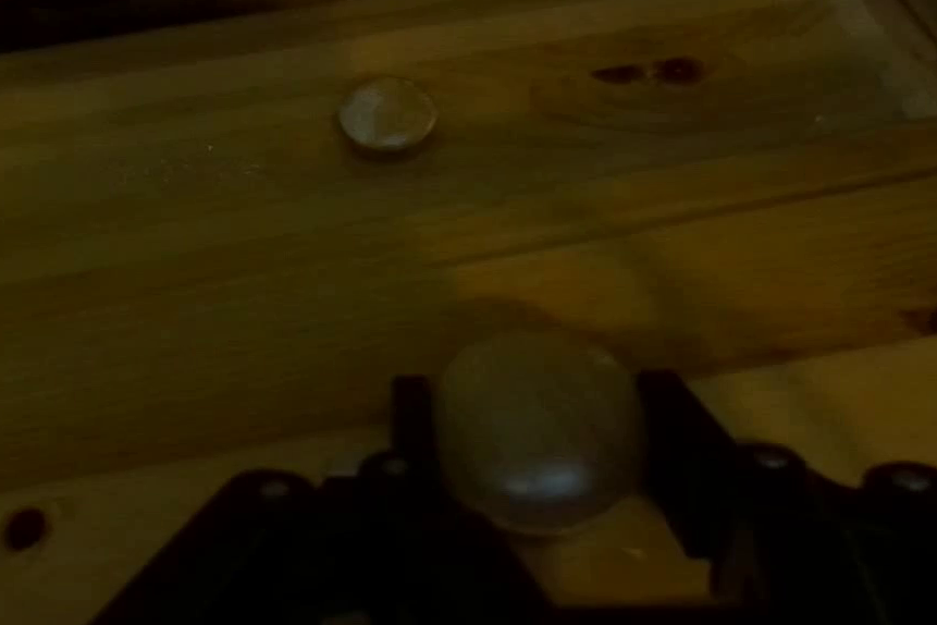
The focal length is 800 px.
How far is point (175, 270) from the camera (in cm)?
20.1
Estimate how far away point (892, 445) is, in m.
0.173
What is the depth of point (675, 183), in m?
0.214
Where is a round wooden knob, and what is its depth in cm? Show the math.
Position in the image: (540, 417)
Edge pixels: (536, 332), (545, 534)
Span in the image = √((545 − 536)² + (534 − 332)²) = 202 px
Physical span ≈ 4.0 cm
Distance from the camera = focal length × physical span / span in the image = 800 × 4.0 / 202 = 15.8 cm
